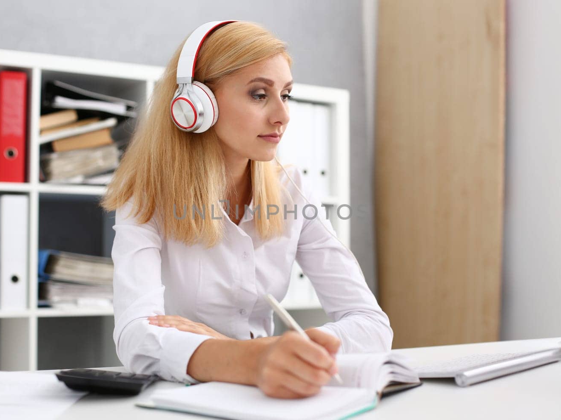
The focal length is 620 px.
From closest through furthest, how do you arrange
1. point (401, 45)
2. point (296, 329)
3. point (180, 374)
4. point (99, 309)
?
point (296, 329) → point (180, 374) → point (99, 309) → point (401, 45)

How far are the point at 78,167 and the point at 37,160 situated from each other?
0.13 meters

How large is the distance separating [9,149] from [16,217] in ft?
0.64

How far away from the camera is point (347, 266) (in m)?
1.36

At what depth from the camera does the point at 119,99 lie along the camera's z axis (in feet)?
6.37

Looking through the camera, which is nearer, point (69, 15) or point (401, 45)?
point (69, 15)

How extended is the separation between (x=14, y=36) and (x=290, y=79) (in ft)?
4.40

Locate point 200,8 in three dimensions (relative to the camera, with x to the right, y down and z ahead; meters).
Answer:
(-0.32, -0.81, 2.49)

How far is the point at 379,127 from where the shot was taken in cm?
278

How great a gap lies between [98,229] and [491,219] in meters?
1.42

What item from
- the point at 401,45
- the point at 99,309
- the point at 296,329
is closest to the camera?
the point at 296,329

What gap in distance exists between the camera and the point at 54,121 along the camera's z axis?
70.9 inches

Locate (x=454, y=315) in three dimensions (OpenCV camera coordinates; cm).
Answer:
(66, 40, 236)

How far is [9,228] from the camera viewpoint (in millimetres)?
1709

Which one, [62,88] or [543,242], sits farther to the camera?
[543,242]

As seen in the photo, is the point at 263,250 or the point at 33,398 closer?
the point at 33,398

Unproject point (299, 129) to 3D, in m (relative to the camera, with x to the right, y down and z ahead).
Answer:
(0.07, -0.28, 2.16)

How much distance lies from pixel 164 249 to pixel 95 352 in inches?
43.7

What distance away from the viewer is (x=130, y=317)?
969 mm

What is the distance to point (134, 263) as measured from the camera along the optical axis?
1084mm

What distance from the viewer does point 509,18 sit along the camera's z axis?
2293 mm

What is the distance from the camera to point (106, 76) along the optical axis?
1.87 metres

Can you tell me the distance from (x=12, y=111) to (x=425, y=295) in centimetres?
167
